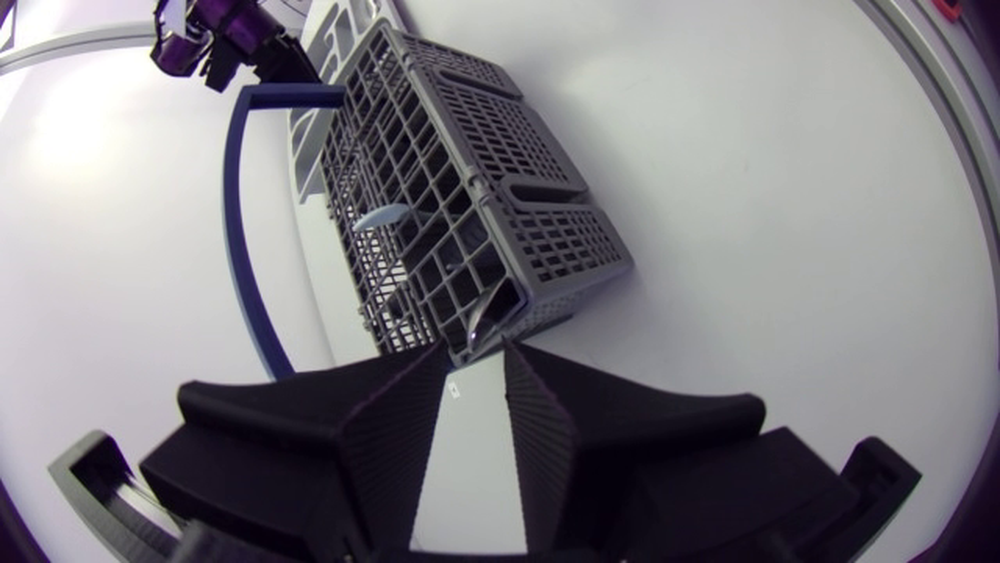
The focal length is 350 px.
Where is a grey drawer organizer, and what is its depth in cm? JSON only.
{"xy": [480, 271], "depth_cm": 16.4}
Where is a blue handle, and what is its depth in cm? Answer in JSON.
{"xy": [269, 96], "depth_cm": 20.1}
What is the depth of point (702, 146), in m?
0.18
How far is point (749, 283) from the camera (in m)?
0.17
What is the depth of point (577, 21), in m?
0.23
